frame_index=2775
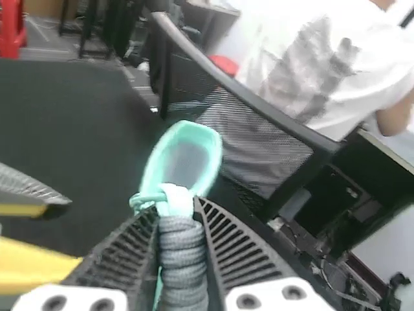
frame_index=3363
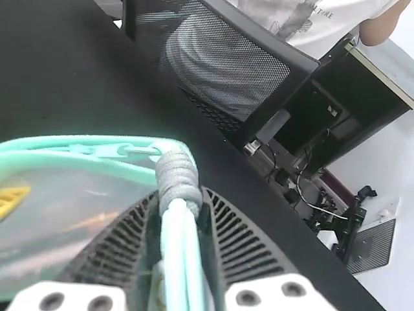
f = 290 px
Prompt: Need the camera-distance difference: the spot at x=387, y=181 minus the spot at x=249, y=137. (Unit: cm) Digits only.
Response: 64.4

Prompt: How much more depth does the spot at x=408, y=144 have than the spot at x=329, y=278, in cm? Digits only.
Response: 75.6

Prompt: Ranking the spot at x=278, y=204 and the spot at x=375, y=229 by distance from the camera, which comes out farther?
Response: spot at x=375, y=229

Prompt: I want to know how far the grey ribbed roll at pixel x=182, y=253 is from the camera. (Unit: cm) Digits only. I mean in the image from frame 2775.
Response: 10.7

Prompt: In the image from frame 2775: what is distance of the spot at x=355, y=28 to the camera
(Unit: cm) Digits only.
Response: 60.3

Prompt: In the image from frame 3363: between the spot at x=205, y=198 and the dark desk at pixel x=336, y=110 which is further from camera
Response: dark desk at pixel x=336, y=110

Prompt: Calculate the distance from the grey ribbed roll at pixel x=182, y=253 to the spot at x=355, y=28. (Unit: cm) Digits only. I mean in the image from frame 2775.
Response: 65.6

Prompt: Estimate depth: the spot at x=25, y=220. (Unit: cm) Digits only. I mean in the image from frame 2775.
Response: 36.7

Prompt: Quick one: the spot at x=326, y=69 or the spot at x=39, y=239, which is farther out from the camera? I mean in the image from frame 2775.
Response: spot at x=326, y=69

